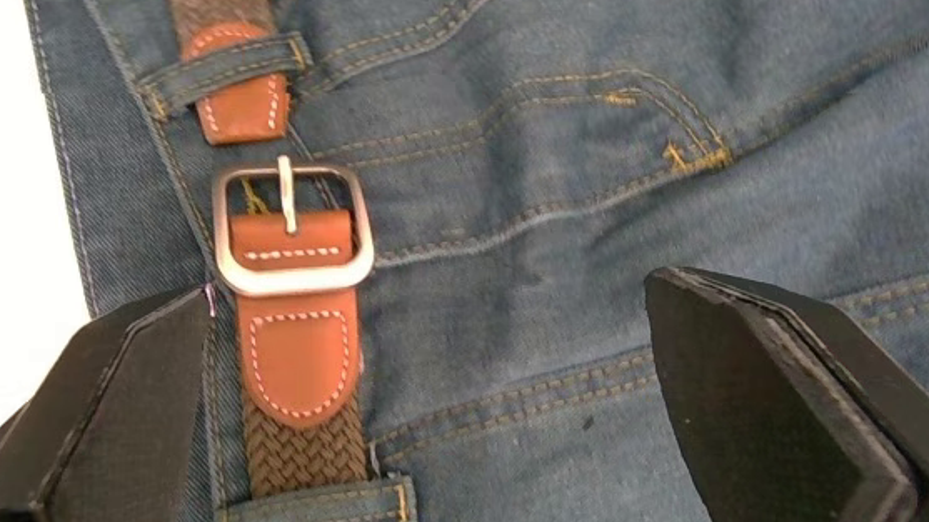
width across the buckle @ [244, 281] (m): 0.038
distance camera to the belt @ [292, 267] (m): 0.163
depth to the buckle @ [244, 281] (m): 0.156
